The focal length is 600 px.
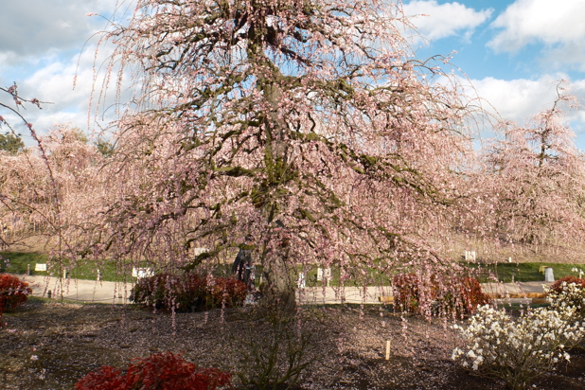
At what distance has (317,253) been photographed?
26.2 ft

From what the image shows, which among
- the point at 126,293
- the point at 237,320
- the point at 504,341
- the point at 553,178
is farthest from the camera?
the point at 553,178

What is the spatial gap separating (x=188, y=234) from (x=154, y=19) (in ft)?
10.6

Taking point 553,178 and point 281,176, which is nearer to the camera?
point 281,176

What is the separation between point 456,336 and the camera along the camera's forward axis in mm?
10214

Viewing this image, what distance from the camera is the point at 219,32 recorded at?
896 cm

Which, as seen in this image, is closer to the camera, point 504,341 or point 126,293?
point 504,341

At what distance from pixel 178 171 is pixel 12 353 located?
4.12m

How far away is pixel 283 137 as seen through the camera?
849 cm

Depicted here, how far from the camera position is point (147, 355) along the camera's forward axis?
957 cm

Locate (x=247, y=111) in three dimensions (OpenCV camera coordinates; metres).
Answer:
(-0.62, -1.17, 8.30)

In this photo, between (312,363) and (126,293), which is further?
(126,293)

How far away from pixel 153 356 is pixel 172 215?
9.74ft

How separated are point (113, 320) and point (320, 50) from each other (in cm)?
710

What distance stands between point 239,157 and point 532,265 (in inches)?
655

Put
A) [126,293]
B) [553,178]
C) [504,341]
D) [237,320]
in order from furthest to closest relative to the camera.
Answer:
[553,178], [126,293], [237,320], [504,341]

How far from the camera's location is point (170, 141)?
8.18 meters

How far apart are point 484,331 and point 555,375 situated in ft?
4.19

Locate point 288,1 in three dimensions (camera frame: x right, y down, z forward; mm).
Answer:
(-57, -2732, 8289)

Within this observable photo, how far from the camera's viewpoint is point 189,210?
9083mm

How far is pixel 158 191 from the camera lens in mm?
8186

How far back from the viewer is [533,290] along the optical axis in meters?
17.3

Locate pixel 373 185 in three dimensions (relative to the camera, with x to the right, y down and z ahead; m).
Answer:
(1.15, -0.15, 8.36)
